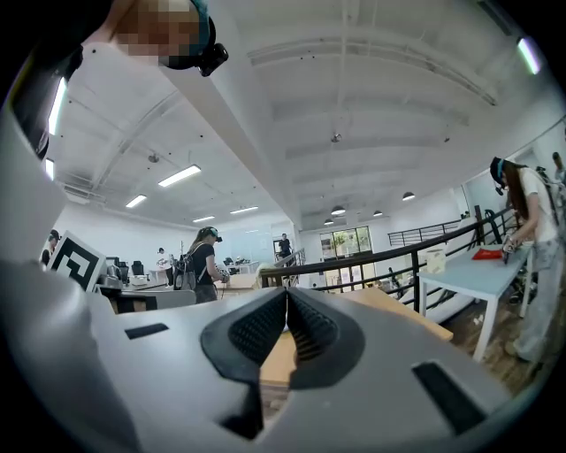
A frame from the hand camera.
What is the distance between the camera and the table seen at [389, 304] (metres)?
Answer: 0.621 metres
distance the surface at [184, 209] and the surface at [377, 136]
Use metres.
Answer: 8.029 metres
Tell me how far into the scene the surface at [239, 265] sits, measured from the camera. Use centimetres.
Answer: 486.0 centimetres
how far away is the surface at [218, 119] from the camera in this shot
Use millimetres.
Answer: 783 millimetres
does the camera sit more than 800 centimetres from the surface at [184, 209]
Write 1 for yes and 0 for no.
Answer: 0
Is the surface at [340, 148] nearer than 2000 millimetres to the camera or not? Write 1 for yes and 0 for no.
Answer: 0
